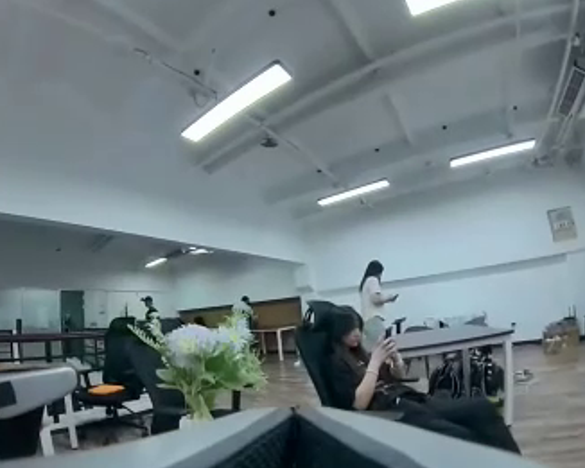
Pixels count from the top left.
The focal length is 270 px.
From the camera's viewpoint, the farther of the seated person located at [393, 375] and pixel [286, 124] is pixel [286, 124].
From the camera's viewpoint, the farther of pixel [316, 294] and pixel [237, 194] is pixel [316, 294].
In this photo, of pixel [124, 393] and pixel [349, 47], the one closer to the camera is pixel [124, 393].
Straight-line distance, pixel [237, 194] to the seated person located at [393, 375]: 402 cm.
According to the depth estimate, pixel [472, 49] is 217 cm from the camera.
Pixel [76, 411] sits 205 cm from the camera.
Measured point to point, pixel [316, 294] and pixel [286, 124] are 355 cm apart.
